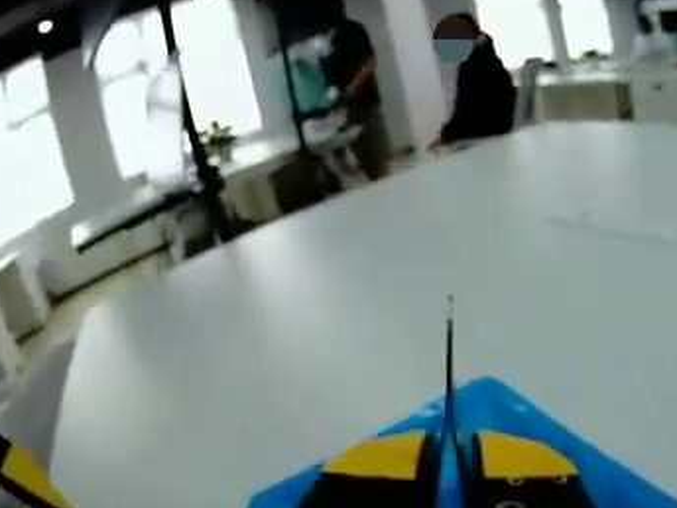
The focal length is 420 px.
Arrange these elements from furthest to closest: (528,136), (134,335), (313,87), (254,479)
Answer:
(313,87), (528,136), (134,335), (254,479)

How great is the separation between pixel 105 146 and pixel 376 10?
3.155m

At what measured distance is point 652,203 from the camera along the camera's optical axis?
377 millimetres

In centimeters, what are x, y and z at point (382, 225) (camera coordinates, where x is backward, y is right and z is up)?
(-57.3, 6.1, 3.9)

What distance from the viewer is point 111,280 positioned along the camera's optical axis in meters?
3.657

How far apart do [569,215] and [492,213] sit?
102 mm

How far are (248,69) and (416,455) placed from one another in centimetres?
424.7

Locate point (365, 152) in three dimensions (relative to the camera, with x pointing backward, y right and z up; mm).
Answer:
(-2412, 145, 595)

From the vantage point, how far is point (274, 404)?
29.0 centimetres

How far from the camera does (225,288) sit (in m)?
0.531

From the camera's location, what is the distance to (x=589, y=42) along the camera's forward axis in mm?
4433

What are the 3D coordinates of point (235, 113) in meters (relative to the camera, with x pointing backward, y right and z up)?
(-3.862, -1.069, 1.335)

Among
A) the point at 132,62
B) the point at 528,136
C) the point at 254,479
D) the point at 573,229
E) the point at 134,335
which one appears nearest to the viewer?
the point at 254,479

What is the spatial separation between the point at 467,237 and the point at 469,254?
4.8 cm

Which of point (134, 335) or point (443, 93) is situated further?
point (443, 93)

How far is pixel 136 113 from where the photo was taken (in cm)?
355.3

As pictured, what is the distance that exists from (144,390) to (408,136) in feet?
13.617

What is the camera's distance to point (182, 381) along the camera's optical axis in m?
0.352

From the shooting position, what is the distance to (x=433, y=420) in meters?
0.167

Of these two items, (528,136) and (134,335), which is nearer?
(134,335)

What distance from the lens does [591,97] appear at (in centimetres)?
249.4

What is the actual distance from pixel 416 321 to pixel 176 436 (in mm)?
216

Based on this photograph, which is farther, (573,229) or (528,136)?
(528,136)
